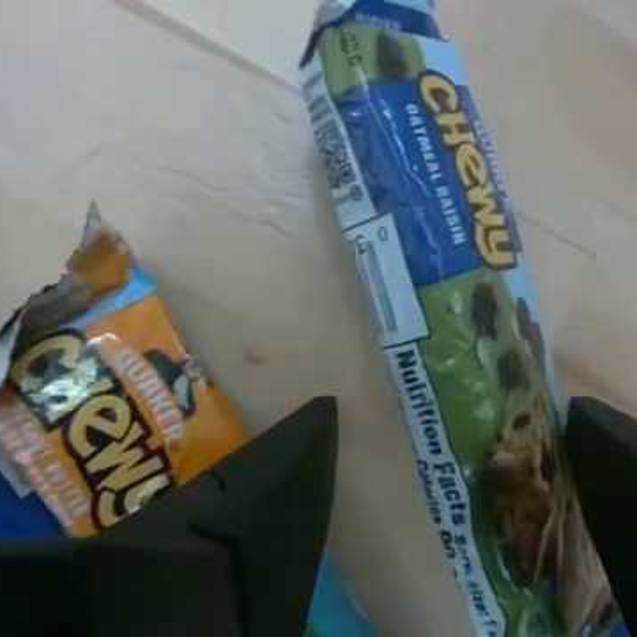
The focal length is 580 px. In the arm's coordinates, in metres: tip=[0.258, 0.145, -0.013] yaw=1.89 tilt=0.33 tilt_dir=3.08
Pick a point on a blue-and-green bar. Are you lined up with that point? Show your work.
Blue-and-green bar: at (450, 337)
Going straight down, the gripper lands at: (454, 420)
Gap right in the image ≈ -0.006 m
Gap up in the image ≈ 0.018 m
Image right, in the arm's axes = (cos(yaw), sin(yaw)) = (cos(1.89), sin(1.89)) = (-0.314, 0.949)
Image up, in the arm's axes = (-sin(yaw), cos(yaw)) = (-0.949, -0.314)
Move = gap right * image right + gap up * image up = -0.006 * (-0.314, 0.949) + 0.018 * (-0.949, -0.314) = (-0.015, -0.011) m
New position = tip + move = (0.258, 0.145) + (-0.015, -0.011) = (0.243, 0.134) m
Length of the move = sqrt((-0.015)^2 + (-0.011)^2) = 0.019 m
Lined up (within 0.02 m)? 0.019 < 0.02, so yes
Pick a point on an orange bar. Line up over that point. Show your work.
Orange bar: at (98, 416)
Going straight down, the gripper lands at: (454, 420)
Gap right in the image ≈ -0.059 m
Gap up in the image ≈ 0.005 m
Image right, in the arm's axes = (cos(yaw), sin(yaw)) = (cos(1.89), sin(1.89)) = (-0.314, 0.949)
Image up, in the arm's axes = (-sin(yaw), cos(yaw)) = (-0.949, -0.314)
Move = gap right * image right + gap up * image up = -0.059 * (-0.314, 0.949) + 0.005 * (-0.949, -0.314) = (0.014, -0.058) m
New position = tip + move = (0.258, 0.145) + (0.014, -0.058) = (0.272, 0.087) m
Length of the move = sqrt(0.014^2 + (-0.058)^2) = 0.060 m
Already lined up (within 0.02 m)? 0.060 >= 0.02, so no
